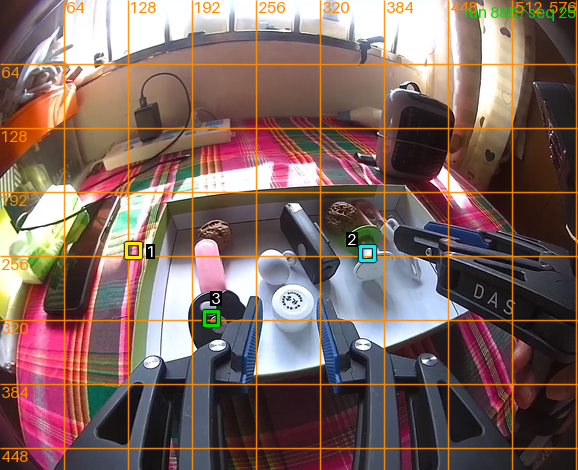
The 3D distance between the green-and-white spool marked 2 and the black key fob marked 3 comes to 11.4 cm.
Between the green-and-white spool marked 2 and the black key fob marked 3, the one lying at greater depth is the green-and-white spool.
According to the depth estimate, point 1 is 18.0 cm from the camera.
